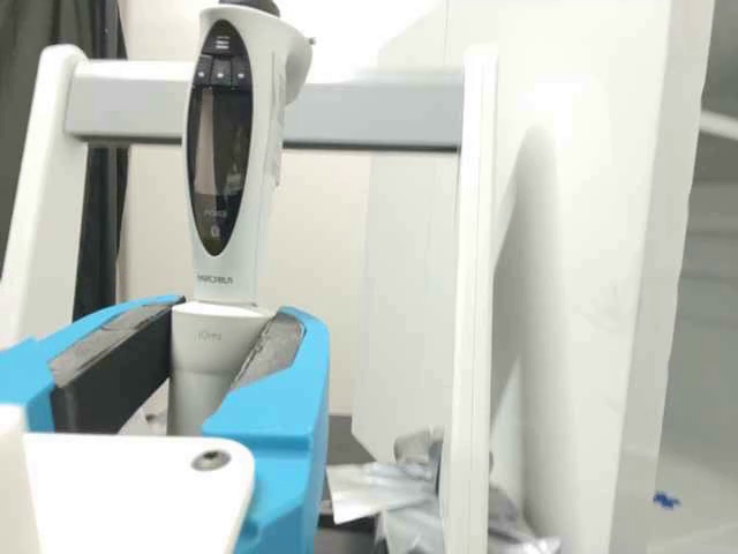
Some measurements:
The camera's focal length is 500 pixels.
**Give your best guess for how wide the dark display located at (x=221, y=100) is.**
1.5 cm

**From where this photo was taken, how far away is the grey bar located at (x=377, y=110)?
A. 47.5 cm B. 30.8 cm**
B.

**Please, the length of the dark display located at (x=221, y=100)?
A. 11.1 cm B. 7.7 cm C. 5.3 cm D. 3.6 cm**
C.

